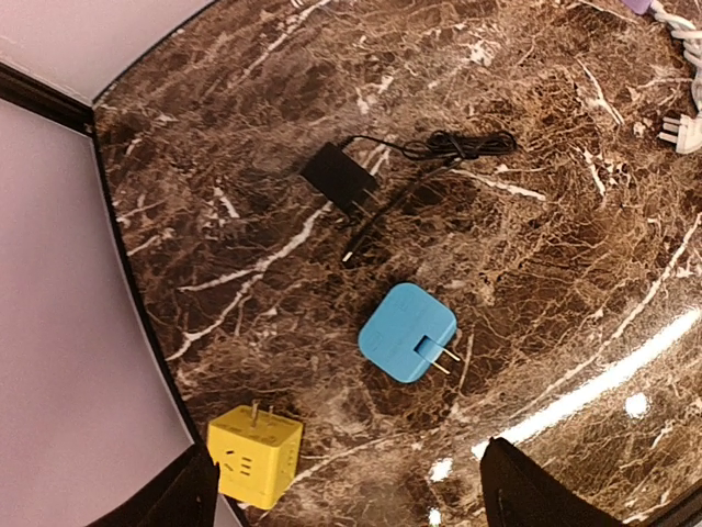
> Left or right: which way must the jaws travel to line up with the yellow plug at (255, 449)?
left
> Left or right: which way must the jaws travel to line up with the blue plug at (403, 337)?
right
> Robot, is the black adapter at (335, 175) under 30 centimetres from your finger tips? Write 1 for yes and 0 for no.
1
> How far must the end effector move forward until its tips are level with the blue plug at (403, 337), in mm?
162 millimetres
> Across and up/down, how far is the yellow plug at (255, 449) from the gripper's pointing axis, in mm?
left 66 millimetres, down 133 millimetres
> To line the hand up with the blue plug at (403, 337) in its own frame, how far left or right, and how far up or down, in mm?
right 41 millimetres, down 70 millimetres
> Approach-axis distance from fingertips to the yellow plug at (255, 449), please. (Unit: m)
0.106 metres
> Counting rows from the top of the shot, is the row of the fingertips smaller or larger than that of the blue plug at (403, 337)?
larger
